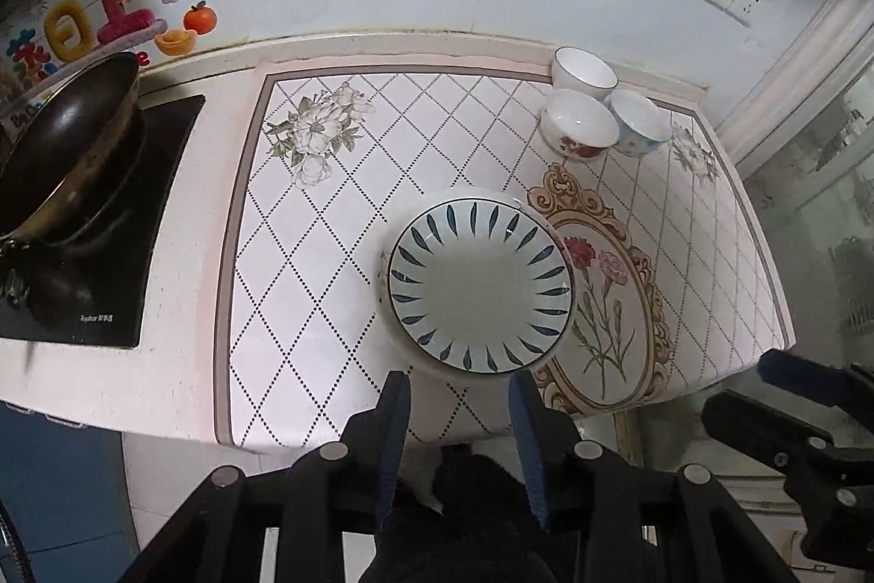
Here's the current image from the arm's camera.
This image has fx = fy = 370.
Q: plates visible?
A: Yep.
